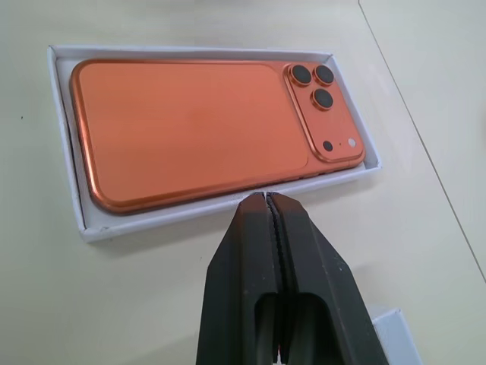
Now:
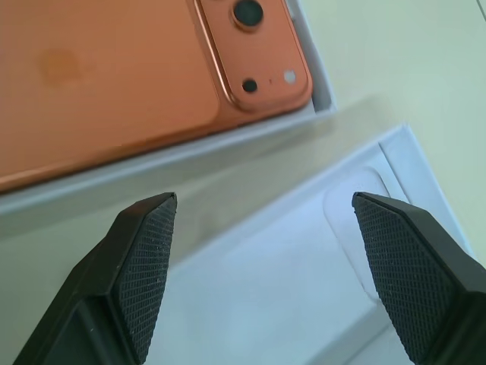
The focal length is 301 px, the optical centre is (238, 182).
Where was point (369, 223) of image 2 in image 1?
on the gripper
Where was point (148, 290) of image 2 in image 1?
on the gripper
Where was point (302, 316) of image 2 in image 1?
out of view
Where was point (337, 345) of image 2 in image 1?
out of view
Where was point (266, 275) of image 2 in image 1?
out of view
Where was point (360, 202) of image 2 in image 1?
on the gripper
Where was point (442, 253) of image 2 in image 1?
on the gripper
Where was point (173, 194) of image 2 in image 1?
on the gripper
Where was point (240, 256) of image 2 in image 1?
out of view
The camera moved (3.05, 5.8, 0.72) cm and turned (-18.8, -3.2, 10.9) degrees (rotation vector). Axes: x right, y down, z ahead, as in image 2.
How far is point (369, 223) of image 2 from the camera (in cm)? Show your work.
In image 1: it moves with the camera, so can't triangulate
Depth by eye ≈ 9.2 cm
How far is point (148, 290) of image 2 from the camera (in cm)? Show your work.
In image 1: it moves with the camera, so can't triangulate
Depth by eye ≈ 7.3 cm
